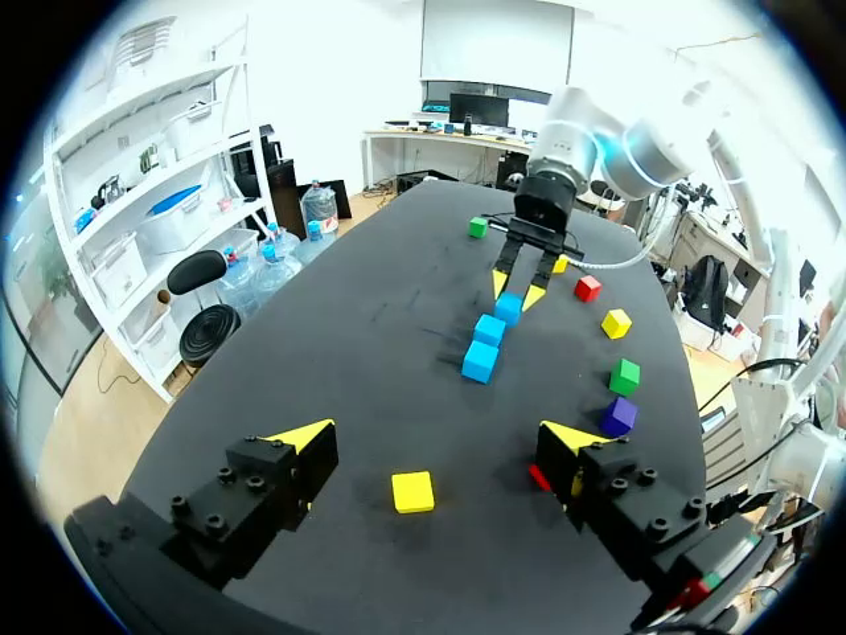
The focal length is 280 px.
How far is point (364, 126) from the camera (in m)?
2.374
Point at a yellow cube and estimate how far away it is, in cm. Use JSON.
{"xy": [413, 488], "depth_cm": 18.9}
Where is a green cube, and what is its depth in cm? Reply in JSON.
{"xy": [624, 384], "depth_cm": 27.3}
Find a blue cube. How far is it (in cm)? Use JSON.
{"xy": [480, 360], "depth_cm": 28.4}
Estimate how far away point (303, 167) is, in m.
1.948
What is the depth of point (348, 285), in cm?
41.2
